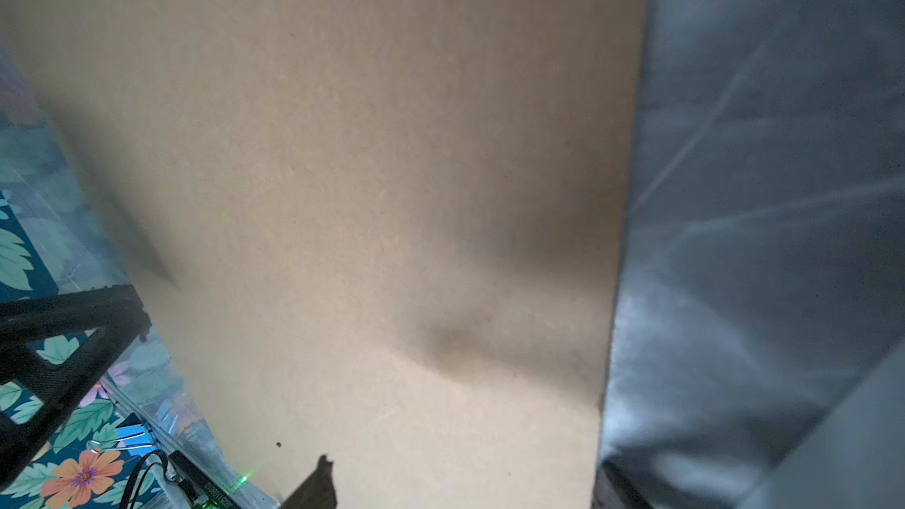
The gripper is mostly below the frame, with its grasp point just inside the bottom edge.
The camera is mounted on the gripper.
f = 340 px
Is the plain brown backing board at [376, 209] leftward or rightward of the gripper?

Left

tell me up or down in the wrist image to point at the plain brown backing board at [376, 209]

Up

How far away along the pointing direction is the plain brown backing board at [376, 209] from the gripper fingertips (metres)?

~0.025 meters

